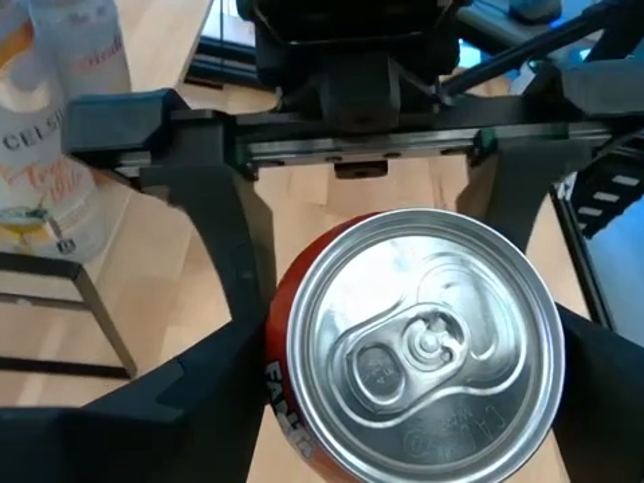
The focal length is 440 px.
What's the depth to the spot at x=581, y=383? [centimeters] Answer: 7.1cm
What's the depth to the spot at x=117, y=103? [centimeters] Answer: 13.7cm
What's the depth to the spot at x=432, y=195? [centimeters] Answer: 56.5cm
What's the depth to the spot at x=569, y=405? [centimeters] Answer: 7.5cm
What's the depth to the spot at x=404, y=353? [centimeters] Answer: 7.9cm
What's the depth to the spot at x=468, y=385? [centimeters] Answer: 7.8cm
